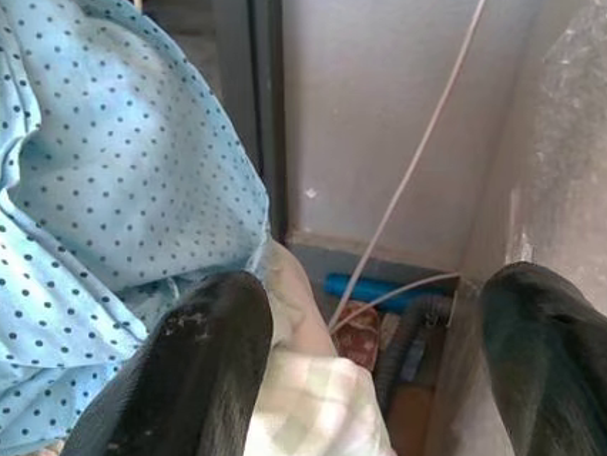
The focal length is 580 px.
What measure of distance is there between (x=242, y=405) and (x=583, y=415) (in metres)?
0.05

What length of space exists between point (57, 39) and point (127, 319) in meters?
0.10

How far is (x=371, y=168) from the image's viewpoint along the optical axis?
2.831ft

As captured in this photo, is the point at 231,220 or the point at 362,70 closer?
the point at 231,220

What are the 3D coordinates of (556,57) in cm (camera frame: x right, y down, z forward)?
(10.2, -6.9, 23.1)

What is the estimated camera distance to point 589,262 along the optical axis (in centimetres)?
23.6

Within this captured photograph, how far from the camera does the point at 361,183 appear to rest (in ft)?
2.88

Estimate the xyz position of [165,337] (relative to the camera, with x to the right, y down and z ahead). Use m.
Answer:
(-0.018, 0.014, 0.074)

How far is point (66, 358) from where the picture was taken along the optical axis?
0.584 feet

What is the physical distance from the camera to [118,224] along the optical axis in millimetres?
195

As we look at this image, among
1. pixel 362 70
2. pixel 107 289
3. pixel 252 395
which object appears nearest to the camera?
pixel 252 395

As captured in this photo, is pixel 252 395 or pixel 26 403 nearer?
pixel 252 395

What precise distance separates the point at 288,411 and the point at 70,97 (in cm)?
13.5

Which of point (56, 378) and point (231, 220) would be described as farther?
point (231, 220)

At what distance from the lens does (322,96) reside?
82.7cm

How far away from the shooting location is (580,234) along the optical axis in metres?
0.24

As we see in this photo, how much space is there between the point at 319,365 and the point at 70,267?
0.10 meters

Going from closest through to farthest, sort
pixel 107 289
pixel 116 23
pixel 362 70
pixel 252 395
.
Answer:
pixel 252 395 < pixel 107 289 < pixel 116 23 < pixel 362 70

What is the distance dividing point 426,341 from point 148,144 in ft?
2.61

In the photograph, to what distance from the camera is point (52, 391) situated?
0.649ft

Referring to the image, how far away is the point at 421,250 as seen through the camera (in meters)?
0.91

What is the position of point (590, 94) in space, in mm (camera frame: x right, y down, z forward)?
(111, -51, 219)
